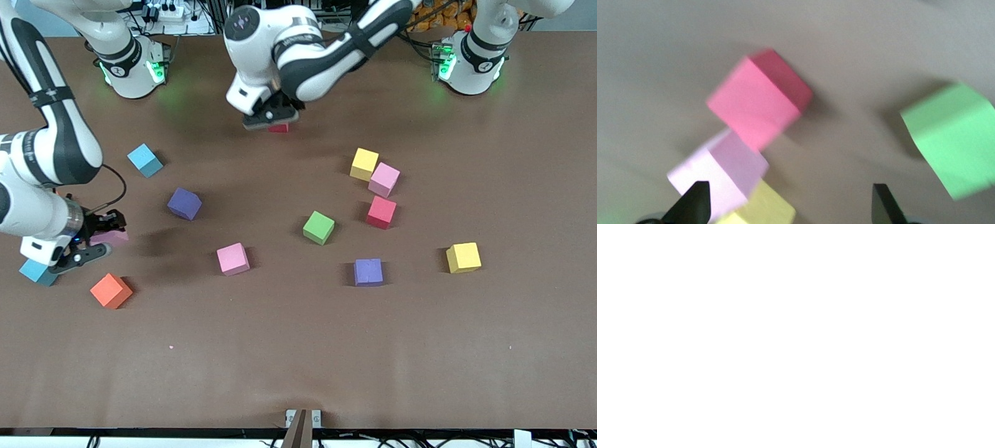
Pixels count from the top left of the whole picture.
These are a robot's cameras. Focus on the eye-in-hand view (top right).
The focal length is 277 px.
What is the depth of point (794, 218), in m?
0.33
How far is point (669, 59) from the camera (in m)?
0.30
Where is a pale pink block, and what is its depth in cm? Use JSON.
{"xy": [718, 174], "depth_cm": 25.0}
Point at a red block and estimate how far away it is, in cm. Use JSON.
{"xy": [760, 99], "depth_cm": 22.0}
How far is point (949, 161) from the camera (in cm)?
20.6
